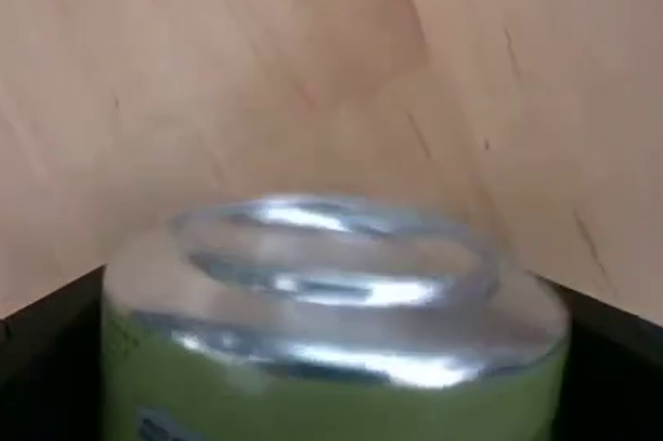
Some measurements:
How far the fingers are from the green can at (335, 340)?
4cm
